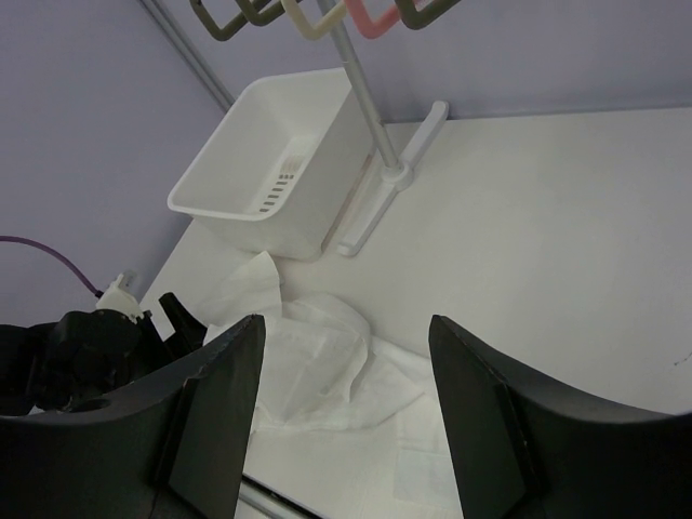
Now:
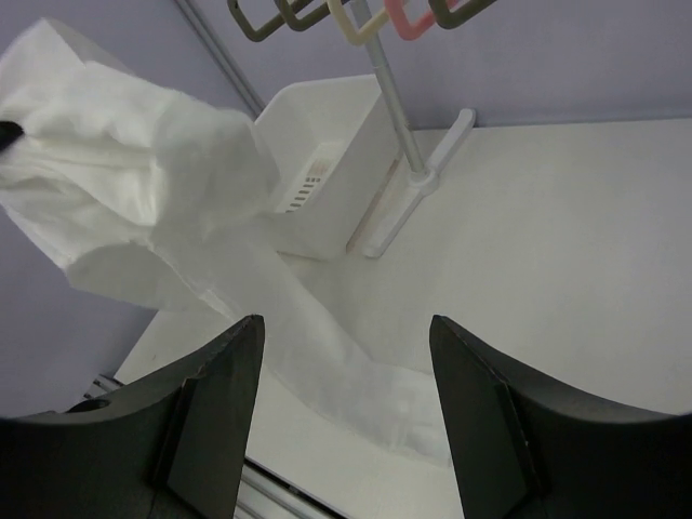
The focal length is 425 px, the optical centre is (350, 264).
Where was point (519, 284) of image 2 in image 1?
[495, 279]
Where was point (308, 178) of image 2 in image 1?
[281, 175]
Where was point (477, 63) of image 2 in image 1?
[448, 55]
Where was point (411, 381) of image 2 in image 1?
[391, 380]
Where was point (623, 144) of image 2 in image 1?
[594, 135]
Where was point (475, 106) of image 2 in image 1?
[448, 98]
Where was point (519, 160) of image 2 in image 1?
[493, 153]
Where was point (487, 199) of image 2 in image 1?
[461, 193]
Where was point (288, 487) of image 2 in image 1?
[270, 493]
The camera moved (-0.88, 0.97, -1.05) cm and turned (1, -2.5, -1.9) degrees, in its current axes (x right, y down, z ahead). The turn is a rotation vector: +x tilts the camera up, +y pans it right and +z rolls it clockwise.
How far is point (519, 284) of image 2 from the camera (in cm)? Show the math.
Same point in image 1: (495, 279)
Lens distortion: small
With the camera's turn undone = (495, 279) rotated by (-1, 2.5, 1.9) degrees = (515, 292)
Parallax in y = 292 − 284 = 8 px, too small to triangulate
Depth ≈ 60.0 cm
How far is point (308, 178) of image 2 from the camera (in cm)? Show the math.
Same point in image 1: (281, 175)
Lens distortion: small
With the camera's turn undone = (281, 175) rotated by (-1, 2.5, 1.9) degrees = (303, 181)
Parallax in x = 303 − 308 = -5 px, too small to triangulate
Depth ≈ 92.3 cm
